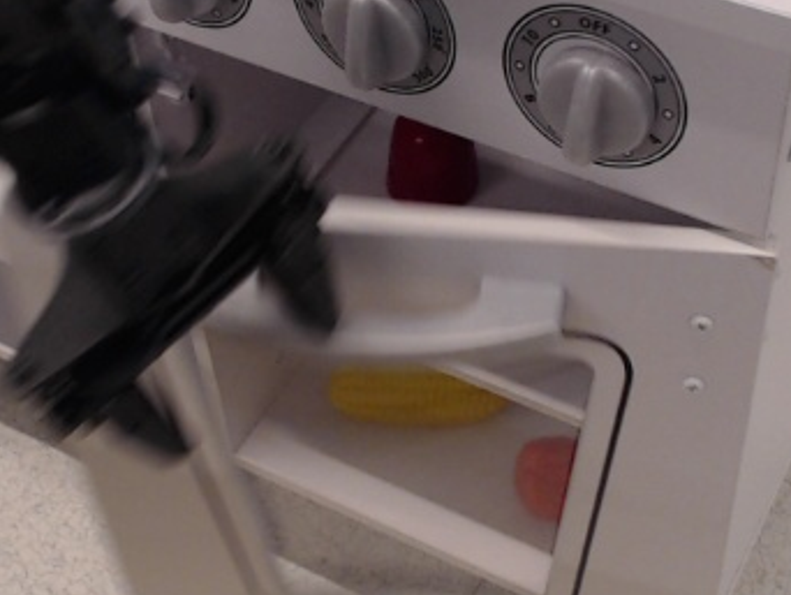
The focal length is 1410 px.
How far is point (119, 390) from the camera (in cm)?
39.7
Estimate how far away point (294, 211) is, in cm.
41.7
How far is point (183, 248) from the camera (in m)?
0.389
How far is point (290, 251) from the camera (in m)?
0.416
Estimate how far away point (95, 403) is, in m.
0.395
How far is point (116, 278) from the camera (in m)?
0.378
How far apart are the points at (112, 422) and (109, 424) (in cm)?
0.2
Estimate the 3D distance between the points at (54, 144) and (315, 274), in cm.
11.1
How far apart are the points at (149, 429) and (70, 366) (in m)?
0.038
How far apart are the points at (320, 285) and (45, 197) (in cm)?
10.7
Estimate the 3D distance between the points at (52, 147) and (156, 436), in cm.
11.4
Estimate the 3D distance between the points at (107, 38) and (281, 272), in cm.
11.2
